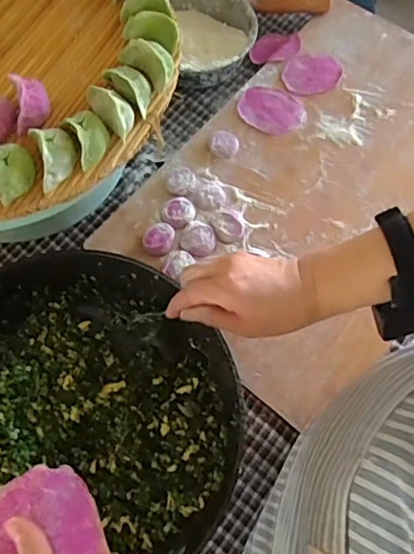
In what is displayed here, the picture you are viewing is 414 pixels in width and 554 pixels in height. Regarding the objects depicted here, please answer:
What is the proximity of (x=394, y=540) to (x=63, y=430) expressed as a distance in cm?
33.5

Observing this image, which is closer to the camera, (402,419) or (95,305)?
(402,419)

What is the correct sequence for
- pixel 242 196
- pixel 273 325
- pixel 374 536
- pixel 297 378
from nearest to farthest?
pixel 374 536
pixel 273 325
pixel 297 378
pixel 242 196

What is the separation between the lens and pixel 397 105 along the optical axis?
0.72 meters

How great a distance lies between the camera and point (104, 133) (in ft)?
1.62

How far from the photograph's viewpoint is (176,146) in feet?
2.37

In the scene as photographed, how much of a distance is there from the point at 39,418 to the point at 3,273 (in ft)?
0.50

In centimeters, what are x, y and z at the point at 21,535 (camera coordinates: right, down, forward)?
(-12.9, 17.9, 38.4)

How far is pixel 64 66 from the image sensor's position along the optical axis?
54.9 centimetres

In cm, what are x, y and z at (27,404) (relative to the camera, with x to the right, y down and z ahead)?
(-18.3, 12.8, 55.1)

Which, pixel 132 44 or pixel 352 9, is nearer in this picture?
pixel 132 44

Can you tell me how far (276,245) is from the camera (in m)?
0.65

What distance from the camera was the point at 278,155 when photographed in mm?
694

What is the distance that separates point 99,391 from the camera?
22.50 inches

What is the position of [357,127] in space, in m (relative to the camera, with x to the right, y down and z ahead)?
(0.199, -0.198, 0.707)

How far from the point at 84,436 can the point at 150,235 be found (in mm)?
235

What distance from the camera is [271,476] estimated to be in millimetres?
579

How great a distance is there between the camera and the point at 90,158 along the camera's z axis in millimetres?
494

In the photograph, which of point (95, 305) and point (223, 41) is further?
point (223, 41)

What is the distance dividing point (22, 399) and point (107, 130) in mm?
283

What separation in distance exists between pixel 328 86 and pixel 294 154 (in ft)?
0.41

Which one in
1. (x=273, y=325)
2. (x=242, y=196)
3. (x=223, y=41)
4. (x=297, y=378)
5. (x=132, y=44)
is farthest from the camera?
(x=223, y=41)

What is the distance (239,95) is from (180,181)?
0.530 ft
